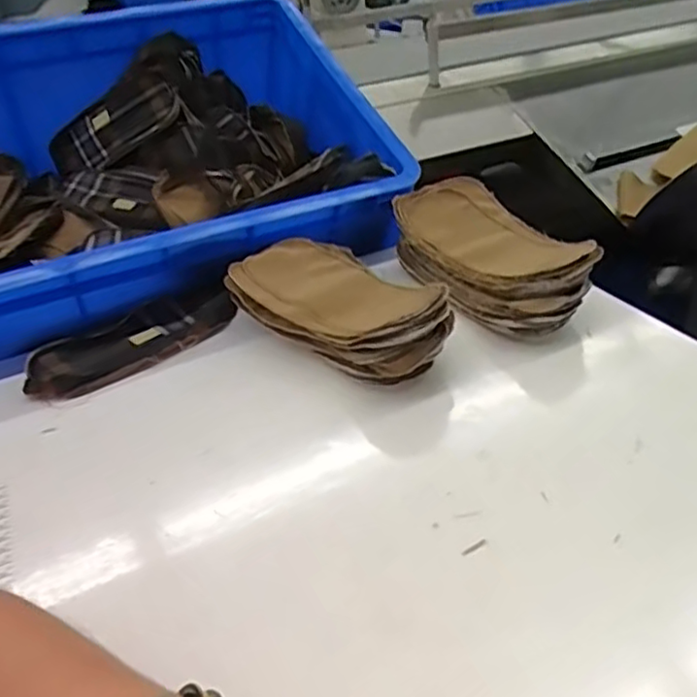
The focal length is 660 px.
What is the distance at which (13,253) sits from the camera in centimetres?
65.6

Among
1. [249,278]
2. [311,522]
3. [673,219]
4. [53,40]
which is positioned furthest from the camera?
[673,219]

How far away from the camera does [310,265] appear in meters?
0.565

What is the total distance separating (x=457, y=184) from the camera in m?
0.621

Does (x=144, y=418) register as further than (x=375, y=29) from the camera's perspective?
No

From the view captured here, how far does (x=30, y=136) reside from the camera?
836 mm

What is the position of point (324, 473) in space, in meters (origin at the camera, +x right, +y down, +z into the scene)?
(-0.017, 0.087, 0.459)

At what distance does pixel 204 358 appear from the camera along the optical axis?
54.7 cm

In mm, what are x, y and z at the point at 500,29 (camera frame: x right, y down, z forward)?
(259, -544, 1127)

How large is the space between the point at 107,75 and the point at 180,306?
0.395 m

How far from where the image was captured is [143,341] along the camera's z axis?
571 mm

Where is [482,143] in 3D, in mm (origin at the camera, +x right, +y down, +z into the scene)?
(209, -319, 1025)

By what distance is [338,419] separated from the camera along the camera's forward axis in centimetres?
46.8

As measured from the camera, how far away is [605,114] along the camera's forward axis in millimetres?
1149

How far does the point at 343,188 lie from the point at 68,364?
0.948 feet

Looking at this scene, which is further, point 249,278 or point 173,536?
point 249,278

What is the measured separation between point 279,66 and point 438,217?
0.355 meters

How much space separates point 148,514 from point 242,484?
2.51 inches

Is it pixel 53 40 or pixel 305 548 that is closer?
pixel 305 548

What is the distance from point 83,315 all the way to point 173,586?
0.899ft

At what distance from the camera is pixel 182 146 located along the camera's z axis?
29.55 inches

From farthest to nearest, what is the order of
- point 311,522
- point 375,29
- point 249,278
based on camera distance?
point 375,29 > point 249,278 > point 311,522
